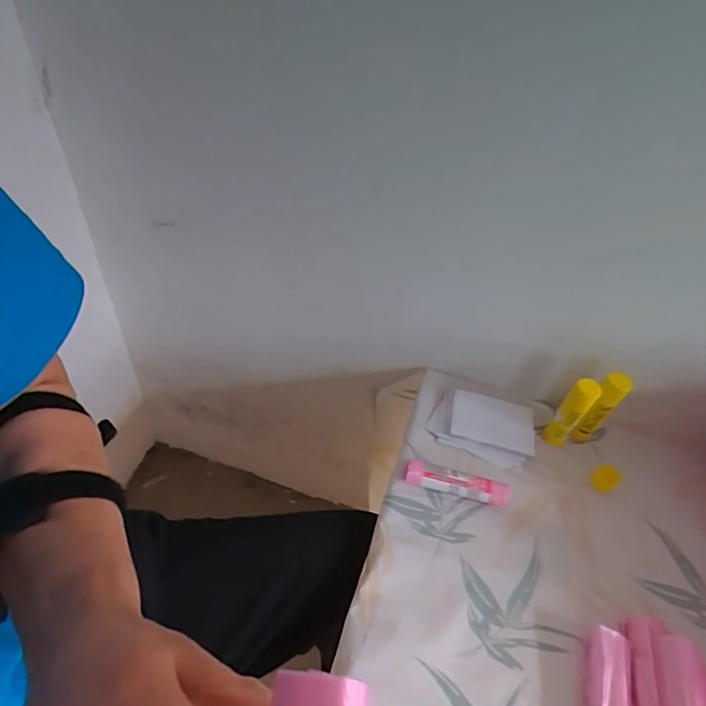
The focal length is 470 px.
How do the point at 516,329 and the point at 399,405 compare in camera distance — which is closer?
the point at 516,329

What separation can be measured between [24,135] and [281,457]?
2.175ft

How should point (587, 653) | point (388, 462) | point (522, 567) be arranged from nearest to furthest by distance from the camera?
point (587, 653)
point (522, 567)
point (388, 462)

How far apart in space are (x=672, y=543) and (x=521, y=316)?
31.0 centimetres

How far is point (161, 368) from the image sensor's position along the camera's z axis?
91.8 centimetres

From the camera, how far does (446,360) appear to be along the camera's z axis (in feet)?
2.166

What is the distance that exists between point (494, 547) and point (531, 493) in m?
0.088

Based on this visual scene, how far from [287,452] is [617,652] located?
2.059ft

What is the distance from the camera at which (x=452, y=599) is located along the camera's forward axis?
478 mm

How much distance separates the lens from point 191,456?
41.51 inches

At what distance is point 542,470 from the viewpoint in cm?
58.8

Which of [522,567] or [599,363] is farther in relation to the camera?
[599,363]

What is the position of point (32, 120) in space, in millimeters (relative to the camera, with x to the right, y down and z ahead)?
(-417, -302, 613)

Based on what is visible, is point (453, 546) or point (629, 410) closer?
point (453, 546)

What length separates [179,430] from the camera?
1.022 m

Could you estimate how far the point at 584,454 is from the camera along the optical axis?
606 mm

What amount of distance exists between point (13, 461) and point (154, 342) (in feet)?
2.169

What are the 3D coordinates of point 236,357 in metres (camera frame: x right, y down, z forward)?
(-0.205, 0.007, 0.828)

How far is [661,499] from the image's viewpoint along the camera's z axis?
1.842 feet

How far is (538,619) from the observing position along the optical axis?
473 millimetres

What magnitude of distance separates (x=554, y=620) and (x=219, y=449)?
735 mm

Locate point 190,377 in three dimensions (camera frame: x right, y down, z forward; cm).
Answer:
(-31.2, 4.6, 90.3)

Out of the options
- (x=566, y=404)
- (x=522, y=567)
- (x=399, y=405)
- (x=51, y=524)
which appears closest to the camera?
(x=51, y=524)
